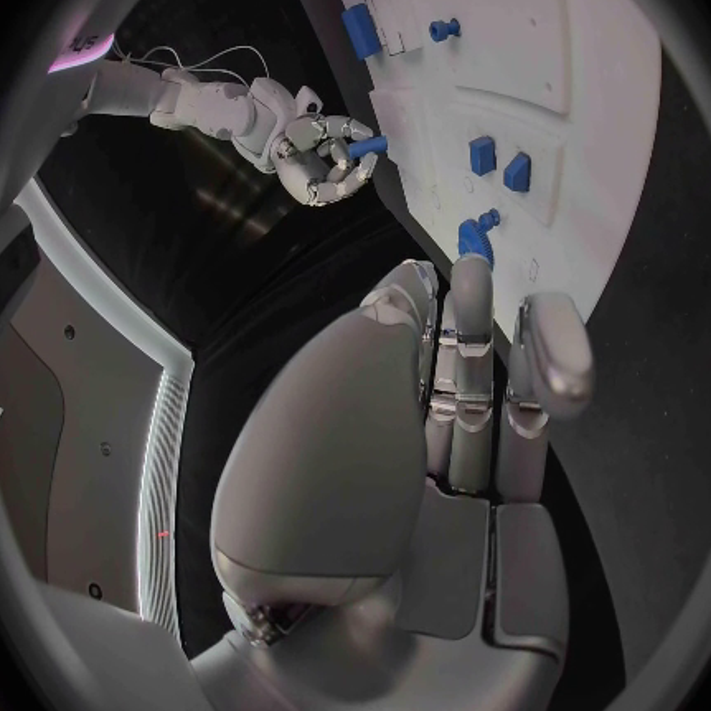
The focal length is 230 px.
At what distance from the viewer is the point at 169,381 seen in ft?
3.676

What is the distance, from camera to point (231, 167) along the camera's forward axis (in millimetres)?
775

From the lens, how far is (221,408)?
3.507 ft

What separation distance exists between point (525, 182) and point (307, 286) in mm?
1110

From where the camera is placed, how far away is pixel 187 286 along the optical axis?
3.430 ft

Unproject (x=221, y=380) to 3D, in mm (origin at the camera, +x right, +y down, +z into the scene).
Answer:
(-760, 114, 1147)

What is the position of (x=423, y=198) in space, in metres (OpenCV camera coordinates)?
(0.108, -0.205, 0.320)

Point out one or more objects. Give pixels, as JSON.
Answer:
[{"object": "board", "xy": [597, 98]}]

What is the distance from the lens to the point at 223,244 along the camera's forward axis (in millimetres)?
1007

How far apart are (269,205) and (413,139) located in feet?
3.219

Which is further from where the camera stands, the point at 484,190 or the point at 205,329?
the point at 205,329

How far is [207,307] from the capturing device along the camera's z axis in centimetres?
120.3

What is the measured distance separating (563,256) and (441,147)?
165 millimetres

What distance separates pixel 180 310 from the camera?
1121 millimetres

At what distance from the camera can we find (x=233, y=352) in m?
1.187

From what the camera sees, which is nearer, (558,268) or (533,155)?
(533,155)

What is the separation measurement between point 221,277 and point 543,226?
138.5 cm

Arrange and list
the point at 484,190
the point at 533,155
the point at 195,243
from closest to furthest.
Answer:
the point at 533,155
the point at 484,190
the point at 195,243
